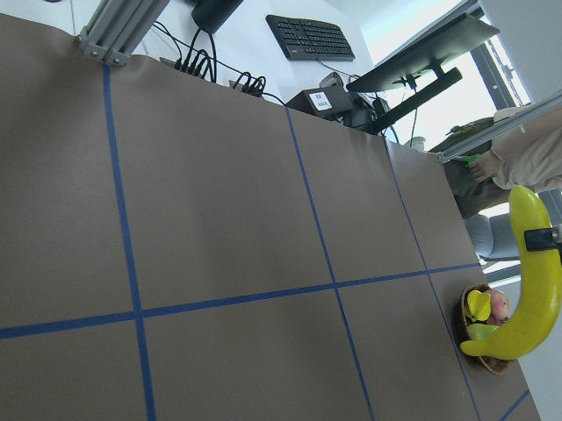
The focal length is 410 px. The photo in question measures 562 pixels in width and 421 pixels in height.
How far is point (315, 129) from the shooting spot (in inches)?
36.52

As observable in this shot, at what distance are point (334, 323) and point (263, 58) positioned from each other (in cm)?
71.5

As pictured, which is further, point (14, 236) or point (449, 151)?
point (449, 151)

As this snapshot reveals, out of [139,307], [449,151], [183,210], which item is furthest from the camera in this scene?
[449,151]

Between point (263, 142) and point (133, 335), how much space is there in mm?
433

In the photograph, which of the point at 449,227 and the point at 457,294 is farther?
the point at 449,227

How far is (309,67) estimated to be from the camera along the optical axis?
1.240 meters

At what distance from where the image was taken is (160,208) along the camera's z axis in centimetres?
56.1

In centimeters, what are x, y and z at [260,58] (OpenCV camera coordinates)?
(-5.4, -40.4, 106.7)

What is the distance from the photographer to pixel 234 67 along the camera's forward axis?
969mm

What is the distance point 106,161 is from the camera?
0.531 metres

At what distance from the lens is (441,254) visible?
114.3cm

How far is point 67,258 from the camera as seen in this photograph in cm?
45.2

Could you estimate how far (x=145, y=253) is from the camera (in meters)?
0.519

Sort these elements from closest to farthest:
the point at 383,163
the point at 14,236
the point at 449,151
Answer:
the point at 14,236, the point at 383,163, the point at 449,151

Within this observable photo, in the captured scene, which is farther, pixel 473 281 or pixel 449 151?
pixel 449 151

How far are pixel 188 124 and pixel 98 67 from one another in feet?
0.490

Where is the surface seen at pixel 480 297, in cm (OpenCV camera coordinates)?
(53.4, 22.9, 108.8)

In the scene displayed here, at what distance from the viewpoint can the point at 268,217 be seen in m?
0.706

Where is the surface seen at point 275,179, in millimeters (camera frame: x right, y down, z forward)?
(-11, -61, 759)

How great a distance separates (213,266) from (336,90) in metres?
0.763

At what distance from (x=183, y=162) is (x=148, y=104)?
10.1cm

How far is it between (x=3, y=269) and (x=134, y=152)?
226 millimetres
